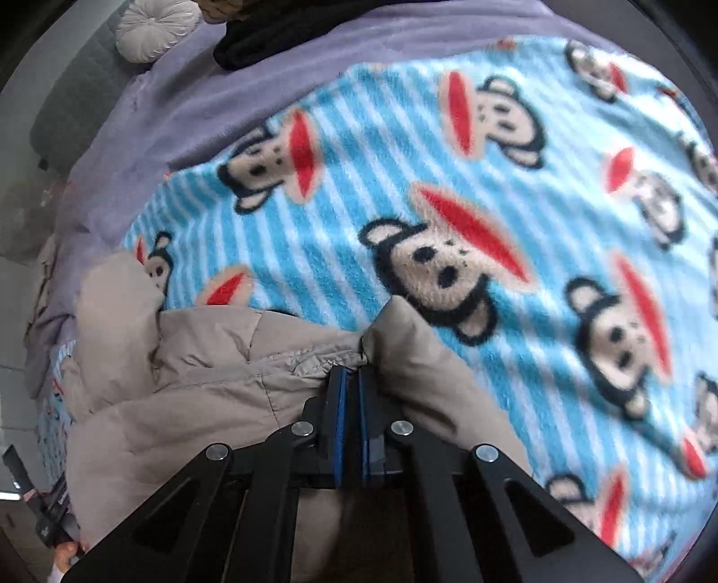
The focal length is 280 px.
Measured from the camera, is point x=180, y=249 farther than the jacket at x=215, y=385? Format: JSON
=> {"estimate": true}
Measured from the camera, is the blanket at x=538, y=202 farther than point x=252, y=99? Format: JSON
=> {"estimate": false}
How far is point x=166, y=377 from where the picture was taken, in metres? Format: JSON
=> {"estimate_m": 0.13}
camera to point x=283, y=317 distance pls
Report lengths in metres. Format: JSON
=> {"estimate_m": 0.13}
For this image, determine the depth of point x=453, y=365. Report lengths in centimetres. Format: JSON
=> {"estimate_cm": 10}
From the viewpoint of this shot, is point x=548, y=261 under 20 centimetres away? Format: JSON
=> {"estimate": true}
